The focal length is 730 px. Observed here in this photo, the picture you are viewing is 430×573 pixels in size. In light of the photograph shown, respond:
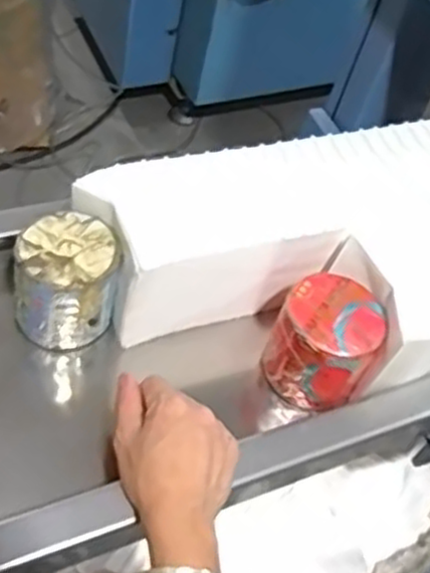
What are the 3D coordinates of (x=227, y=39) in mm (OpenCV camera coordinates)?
(33, -641, 1853)

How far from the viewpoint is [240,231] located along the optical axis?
62.8 cm

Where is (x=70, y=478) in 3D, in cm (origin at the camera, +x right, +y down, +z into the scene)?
(-11.8, 15.4, 61.6)

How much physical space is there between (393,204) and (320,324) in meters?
0.156

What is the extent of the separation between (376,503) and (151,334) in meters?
0.373

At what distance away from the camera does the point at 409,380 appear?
64.8cm

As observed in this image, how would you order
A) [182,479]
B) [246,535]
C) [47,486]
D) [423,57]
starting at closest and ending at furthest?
[182,479] → [47,486] → [246,535] → [423,57]

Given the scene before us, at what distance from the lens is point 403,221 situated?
2.232 ft

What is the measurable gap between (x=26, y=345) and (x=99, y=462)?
12.4 centimetres

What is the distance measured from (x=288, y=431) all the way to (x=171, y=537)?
0.150 m

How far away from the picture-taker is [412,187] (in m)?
0.710

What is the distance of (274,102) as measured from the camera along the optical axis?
2053mm

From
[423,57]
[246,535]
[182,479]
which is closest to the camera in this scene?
[182,479]

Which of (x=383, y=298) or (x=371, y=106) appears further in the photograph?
(x=371, y=106)

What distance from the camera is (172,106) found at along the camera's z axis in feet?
7.157

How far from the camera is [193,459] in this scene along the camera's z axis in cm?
51.3

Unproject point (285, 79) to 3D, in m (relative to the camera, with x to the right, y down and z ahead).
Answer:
(0.195, -0.569, 1.981)

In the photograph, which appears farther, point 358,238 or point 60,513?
point 358,238

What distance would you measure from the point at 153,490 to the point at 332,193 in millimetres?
319

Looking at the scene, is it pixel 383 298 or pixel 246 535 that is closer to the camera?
pixel 383 298

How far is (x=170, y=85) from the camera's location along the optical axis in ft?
6.961

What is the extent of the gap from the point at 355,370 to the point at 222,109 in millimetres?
1605

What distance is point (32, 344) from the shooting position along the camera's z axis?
0.658 metres
